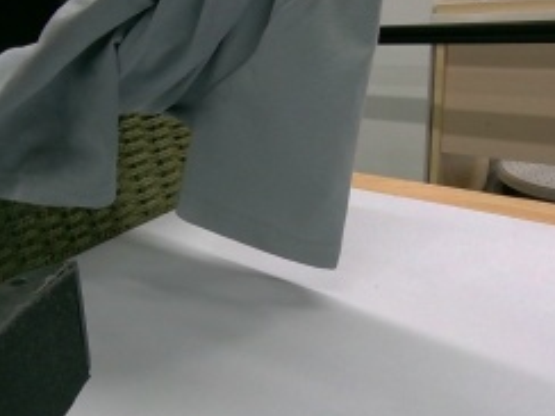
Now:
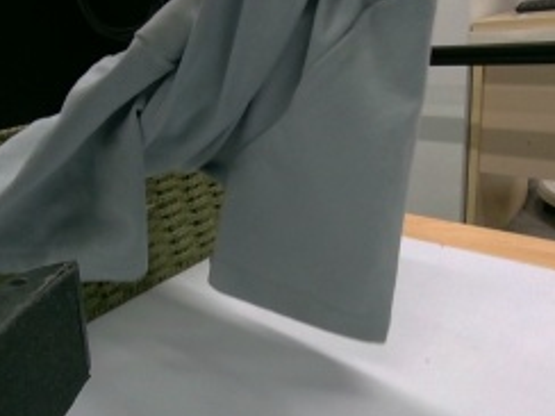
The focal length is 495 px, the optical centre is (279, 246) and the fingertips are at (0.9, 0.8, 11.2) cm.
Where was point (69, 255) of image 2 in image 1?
[41, 183]
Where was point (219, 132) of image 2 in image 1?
[190, 70]
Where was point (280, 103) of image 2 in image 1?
[249, 44]
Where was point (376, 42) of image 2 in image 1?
out of view
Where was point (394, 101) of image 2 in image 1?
[350, 45]
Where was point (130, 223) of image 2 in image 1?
[102, 152]
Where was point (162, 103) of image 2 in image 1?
[139, 37]
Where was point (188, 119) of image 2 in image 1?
[162, 56]
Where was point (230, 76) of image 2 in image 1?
[205, 15]
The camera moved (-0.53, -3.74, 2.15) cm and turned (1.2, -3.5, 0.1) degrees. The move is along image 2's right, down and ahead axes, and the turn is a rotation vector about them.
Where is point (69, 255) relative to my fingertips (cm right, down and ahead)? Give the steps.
In image 1: (41, 183)
Lens distortion: small
Without the rotation = (41, 183) rotated by (-1.2, 3.5, -0.1) degrees = (78, 195)
Parallax in y = 195 - 255 = -60 px
Pixels from centre = 195 - 246 = -51 px
Depth = (focal length · move down - pixels from centre · move ahead) / parallax = (495 · (-3.74) - (-51) · 2.15) / (-60) = (-1851.3 - (-109.65)) / (-60) = -1741.65 / (-60) = 29.0 cm
Right of the camera = (x - centre x) · depth / focal length = (69 - 279) · 29.0 / 495 = -12.3 cm
Down from the camera = (y - centre y) · depth / focal length = (255 - 246) · 29.0 / 495 = 0.5 cm
Offset = (right, down, depth) - fingertips = (-12.3, 0.5, 29.0) - (0.9, 0.8, 11.2) = (-13.2, -0.3, 17.8) cm
Between the fingers? no
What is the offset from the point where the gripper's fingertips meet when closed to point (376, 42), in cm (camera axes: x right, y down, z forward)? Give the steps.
In image 1: out of view, so can't triangulate
Estimated depth ≈ 23.1 cm
Right of the camera = (x - centre x) · depth / focal length = (376 - 279) · 23.1 / 495 = 4.5 cm
Down from the camera = (y - centre y) · depth / focal length = (42 - 246) · 23.1 / 495 = -9.5 cm
Offset = (right, down, depth) - fingertips = (4.5, -9.5, 23.1) - (0.9, 0.8, 11.2) = (3.6, -10.3, 11.9) cm
Between the fingers? no
